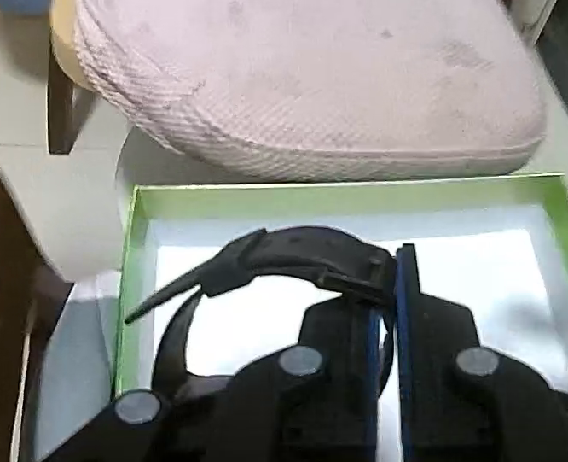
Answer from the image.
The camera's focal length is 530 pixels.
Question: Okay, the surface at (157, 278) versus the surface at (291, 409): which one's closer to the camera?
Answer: The surface at (291, 409).

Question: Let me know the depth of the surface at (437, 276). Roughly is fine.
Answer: ~348 millimetres.

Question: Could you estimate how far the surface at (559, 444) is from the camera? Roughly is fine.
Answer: ~58 millimetres.

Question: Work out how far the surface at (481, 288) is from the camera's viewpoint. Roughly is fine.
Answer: ~342 millimetres.

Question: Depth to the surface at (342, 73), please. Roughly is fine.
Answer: ~345 millimetres.

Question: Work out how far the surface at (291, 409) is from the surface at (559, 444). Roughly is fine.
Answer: ~38 millimetres.

